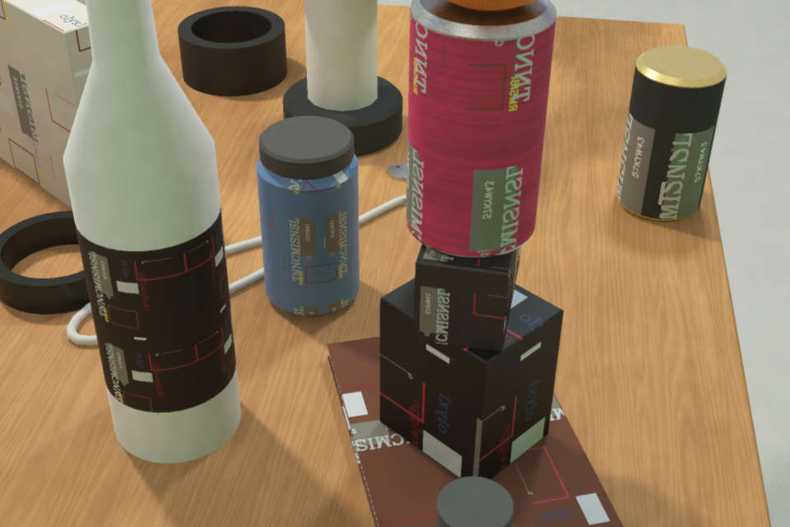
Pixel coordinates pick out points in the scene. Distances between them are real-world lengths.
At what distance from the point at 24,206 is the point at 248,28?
318 mm

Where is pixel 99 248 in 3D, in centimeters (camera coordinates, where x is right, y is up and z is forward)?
(-15.0, 0.8, 55.2)

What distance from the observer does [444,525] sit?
0.421 m

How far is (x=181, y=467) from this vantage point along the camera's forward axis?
63.1 centimetres

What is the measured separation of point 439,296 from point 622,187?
0.356 meters

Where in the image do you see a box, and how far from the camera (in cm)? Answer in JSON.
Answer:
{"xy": [469, 385], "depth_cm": 56.8}

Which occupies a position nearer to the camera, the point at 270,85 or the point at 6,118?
the point at 6,118

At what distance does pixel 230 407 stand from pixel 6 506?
0.440 ft

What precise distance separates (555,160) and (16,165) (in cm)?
45.1

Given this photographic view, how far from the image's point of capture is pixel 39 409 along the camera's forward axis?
0.669 metres

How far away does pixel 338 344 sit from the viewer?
0.706 m

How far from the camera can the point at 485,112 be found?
485 mm

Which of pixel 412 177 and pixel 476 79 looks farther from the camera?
pixel 412 177

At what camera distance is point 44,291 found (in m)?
0.735

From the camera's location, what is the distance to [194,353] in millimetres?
595

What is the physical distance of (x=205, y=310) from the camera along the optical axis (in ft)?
1.922

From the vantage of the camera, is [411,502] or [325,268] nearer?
[411,502]

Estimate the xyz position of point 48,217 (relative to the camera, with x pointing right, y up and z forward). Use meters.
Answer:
(-0.255, 0.034, 0.801)
